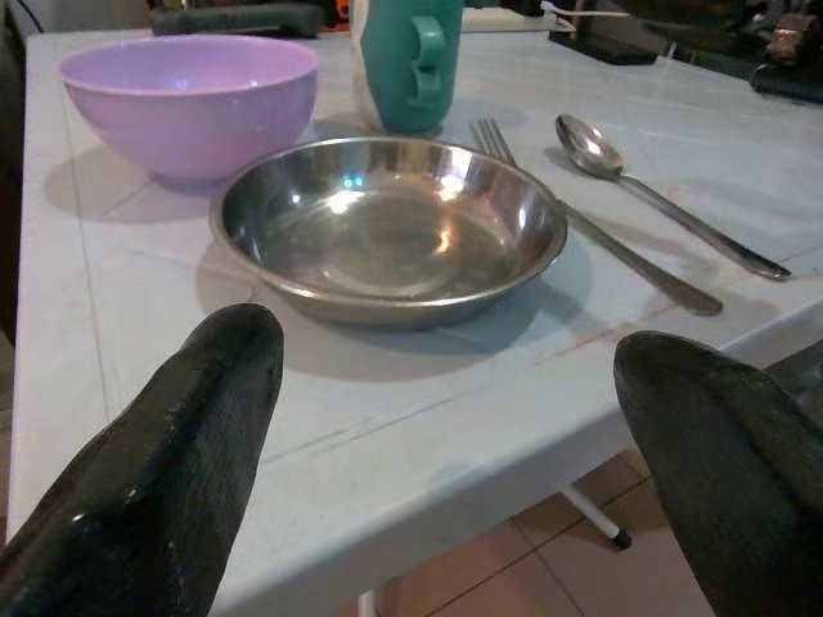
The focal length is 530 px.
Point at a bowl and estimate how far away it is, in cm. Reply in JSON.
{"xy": [193, 106], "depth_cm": 25.3}
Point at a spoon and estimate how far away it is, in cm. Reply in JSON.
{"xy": [589, 151], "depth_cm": 35.7}
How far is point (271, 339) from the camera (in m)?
0.094
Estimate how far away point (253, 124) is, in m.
0.273
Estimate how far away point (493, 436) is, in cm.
17.9
